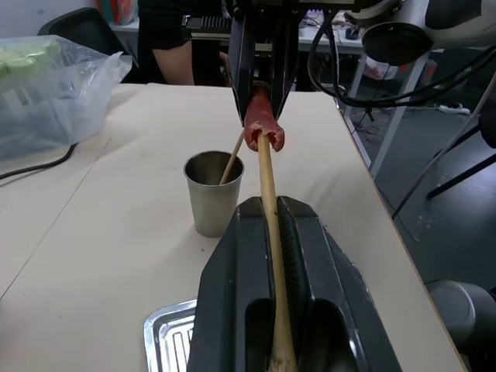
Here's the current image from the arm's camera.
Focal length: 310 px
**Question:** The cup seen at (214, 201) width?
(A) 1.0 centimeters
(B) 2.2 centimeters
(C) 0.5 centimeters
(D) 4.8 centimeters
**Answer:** D

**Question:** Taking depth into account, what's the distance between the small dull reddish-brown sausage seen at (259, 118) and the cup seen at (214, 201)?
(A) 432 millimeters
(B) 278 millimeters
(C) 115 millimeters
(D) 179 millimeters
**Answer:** D

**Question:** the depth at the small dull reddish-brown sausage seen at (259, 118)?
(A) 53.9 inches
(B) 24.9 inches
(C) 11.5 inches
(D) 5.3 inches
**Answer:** D

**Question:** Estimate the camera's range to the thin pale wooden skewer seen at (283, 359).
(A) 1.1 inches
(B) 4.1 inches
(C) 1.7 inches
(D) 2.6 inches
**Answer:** D

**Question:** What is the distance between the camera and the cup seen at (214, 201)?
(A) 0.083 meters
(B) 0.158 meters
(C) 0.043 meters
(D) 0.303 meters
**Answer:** D

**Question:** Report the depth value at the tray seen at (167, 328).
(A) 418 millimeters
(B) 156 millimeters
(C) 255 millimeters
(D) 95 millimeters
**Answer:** C

